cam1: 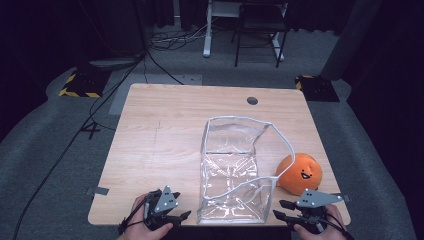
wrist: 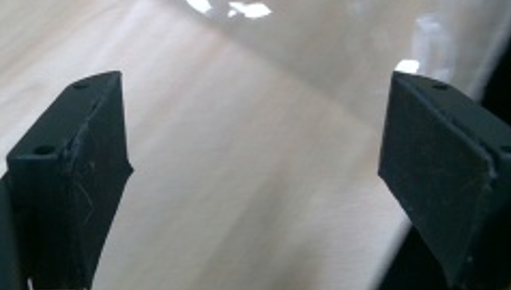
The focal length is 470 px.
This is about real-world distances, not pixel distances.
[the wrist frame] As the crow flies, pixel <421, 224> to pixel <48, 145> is 6.0 cm.
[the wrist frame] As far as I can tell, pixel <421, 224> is 7.9 cm from the camera.
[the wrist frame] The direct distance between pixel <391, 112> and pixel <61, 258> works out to 6.4 cm.
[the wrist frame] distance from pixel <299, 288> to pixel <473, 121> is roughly 8.3 cm
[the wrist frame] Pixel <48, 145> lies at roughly 6.5 cm from the camera.
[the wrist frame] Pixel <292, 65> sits 16.8 cm from the camera.
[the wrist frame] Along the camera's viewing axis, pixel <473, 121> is 7.1 cm out.
